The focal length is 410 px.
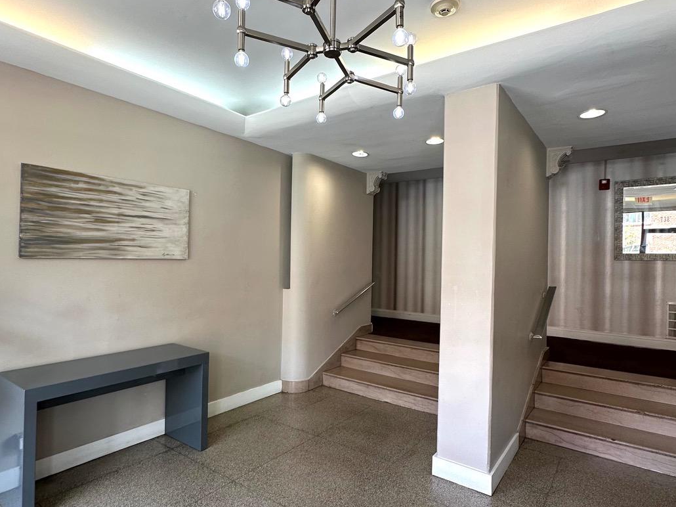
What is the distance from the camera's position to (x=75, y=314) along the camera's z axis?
282 cm

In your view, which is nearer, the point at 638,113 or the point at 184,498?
the point at 184,498

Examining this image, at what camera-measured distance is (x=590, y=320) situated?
5466 mm

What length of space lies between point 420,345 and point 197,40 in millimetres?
3871

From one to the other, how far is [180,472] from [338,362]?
2476 mm

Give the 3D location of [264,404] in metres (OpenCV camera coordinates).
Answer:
(-0.74, 1.51, 4.10)

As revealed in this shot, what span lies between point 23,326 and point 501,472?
3293 mm

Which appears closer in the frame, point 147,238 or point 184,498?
point 184,498

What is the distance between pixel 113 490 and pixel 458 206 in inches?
113

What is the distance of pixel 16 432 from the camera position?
225 cm

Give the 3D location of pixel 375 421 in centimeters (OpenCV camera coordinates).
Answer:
(34, 153, 372)

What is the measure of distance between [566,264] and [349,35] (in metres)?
4.55

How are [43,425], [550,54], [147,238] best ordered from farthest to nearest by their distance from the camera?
[147,238] → [43,425] → [550,54]

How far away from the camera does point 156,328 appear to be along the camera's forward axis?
10.8 ft

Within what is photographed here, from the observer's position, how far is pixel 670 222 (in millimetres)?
4975

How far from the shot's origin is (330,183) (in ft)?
15.6

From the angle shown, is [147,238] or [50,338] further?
[147,238]

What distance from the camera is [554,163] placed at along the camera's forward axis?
392 cm

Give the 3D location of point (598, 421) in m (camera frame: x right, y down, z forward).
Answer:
(2.18, 1.40, 3.43)

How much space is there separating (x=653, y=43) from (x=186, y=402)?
12.1 feet

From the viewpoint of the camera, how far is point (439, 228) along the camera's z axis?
21.9 ft

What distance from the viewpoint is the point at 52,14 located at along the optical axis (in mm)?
2435

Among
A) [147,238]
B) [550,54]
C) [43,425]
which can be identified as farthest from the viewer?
[147,238]
